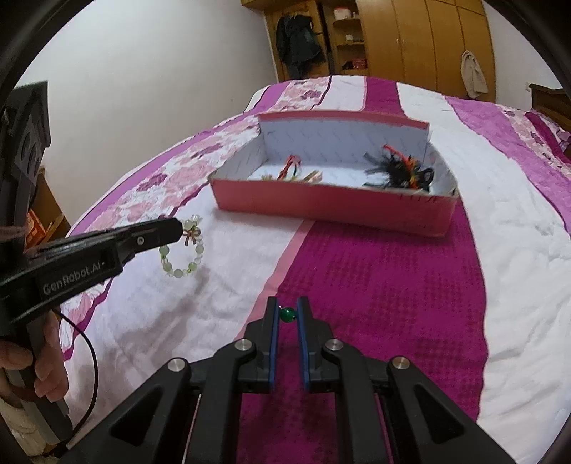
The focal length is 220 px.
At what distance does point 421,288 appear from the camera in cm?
14.6

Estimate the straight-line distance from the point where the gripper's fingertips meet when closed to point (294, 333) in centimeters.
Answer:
2.7

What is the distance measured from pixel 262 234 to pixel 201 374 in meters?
0.169

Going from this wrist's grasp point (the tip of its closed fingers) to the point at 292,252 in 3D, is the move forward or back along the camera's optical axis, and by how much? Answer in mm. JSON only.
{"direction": "forward", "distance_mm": 69}

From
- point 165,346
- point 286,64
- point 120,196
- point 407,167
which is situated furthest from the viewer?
point 286,64

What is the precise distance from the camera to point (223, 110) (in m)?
1.910

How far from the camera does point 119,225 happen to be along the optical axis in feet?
0.978

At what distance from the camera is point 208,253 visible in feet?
0.711

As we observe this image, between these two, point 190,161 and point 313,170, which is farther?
point 190,161

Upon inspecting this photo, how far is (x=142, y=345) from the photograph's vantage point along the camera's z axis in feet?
0.495

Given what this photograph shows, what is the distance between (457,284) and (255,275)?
176mm

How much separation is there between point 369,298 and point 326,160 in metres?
0.259

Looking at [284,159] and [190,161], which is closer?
[284,159]

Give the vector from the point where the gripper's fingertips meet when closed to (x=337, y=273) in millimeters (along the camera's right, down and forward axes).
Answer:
(40, -16, 43)

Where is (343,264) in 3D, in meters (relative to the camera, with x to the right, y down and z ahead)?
(0.048, 0.014, 0.178)

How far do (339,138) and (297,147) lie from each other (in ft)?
0.238

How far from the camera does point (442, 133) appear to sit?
433 mm

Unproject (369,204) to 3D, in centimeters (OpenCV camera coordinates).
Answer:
(7.7, -3.9, 18.8)

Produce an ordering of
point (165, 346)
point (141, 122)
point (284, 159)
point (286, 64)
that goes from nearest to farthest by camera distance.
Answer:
point (165, 346) < point (284, 159) < point (141, 122) < point (286, 64)

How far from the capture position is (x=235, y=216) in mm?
253

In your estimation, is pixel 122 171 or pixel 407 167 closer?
pixel 407 167

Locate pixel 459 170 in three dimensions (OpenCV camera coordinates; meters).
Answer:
(0.296, -0.131, 0.269)

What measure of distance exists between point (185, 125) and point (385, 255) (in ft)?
6.599

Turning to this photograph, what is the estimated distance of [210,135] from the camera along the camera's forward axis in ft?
2.147

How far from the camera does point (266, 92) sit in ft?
3.511

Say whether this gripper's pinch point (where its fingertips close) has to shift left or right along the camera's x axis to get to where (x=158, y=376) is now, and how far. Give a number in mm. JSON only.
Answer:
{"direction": "left", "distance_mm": 44}

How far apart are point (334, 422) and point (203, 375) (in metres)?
0.086
